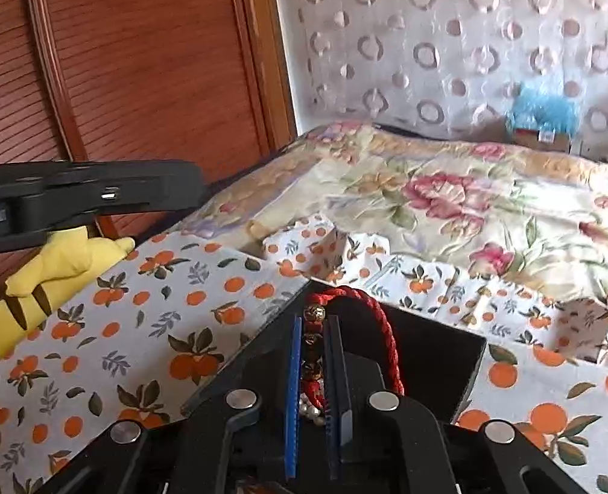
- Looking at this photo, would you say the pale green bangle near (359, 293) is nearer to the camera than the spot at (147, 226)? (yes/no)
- I can't tell, because I don't see any pale green bangle.
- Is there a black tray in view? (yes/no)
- Yes.
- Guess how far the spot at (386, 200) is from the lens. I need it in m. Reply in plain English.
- Approximately 1.00 m.
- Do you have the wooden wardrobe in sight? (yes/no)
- Yes.
